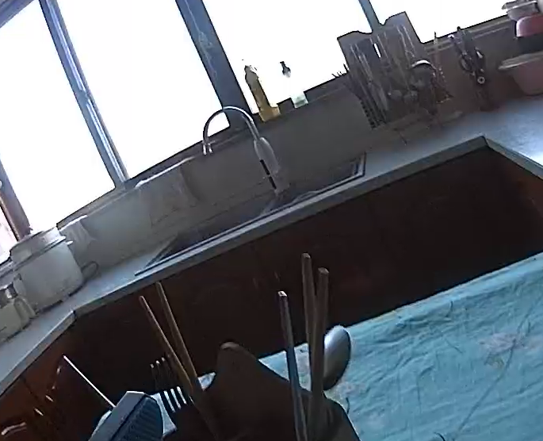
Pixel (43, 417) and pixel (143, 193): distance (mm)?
1033 mm
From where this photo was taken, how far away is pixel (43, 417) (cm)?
126.8 cm
